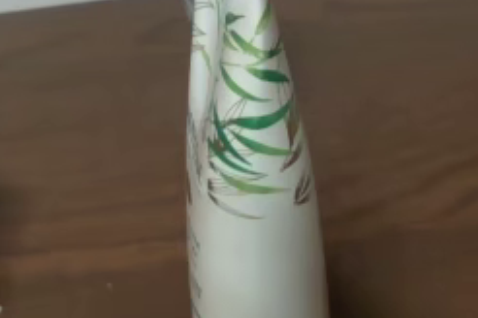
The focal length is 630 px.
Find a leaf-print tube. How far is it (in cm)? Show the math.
Pixel: (255, 256)
Edge pixels: (189, 145), (303, 137)
Size in pixels = sqrt((303 - 189)^2 + (145 - 137)^2) = 114 px
True size ≈ 3.2 cm
Depth = focal length * true size / size in pixels = 630 * 3.2 / 114 = 17.7 cm
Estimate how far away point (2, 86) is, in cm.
48.9
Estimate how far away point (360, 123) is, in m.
0.403
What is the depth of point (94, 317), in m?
0.296
